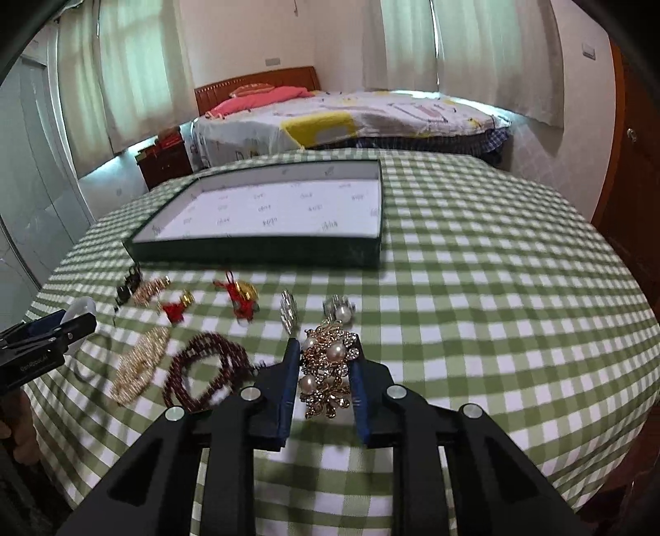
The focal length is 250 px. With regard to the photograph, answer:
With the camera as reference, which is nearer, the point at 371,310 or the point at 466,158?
the point at 371,310

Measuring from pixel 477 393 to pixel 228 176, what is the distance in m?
0.458

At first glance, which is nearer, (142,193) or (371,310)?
(371,310)

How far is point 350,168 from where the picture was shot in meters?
0.355

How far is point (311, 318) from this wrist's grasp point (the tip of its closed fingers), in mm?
62

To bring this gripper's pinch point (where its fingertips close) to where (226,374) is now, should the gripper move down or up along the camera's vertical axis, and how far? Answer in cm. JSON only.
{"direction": "down", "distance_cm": 2.6}

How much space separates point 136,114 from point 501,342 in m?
2.767

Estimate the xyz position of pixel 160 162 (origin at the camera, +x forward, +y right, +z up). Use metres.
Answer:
(1.665, -1.382, 1.046)

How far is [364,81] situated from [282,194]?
2213mm

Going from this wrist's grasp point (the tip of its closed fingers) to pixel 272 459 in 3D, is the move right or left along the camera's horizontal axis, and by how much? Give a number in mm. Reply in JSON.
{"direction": "left", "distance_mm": 28}

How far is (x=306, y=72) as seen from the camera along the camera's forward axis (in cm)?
212.5

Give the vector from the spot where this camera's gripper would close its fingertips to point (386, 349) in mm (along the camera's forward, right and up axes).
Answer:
(34, 43, -8)

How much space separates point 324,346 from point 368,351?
0.170 ft

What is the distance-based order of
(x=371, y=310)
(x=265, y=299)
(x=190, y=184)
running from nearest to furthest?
(x=371, y=310) → (x=265, y=299) → (x=190, y=184)

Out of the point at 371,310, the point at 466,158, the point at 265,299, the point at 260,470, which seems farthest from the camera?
the point at 466,158

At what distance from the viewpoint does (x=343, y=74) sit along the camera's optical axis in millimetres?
1915

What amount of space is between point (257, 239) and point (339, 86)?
2763 mm

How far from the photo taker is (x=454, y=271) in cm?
20.6

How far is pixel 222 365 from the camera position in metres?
0.164

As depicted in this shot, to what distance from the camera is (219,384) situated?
15.3cm

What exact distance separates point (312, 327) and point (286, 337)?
0.021m

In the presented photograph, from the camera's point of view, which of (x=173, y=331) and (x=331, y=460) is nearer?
(x=331, y=460)

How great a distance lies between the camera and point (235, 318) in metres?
0.198

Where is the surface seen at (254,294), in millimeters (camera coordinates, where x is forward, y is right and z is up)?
(210, -57, -9)

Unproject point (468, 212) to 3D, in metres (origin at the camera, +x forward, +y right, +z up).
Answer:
(0.276, 0.189, 0.092)

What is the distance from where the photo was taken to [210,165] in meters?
1.569

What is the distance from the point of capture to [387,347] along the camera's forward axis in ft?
0.539
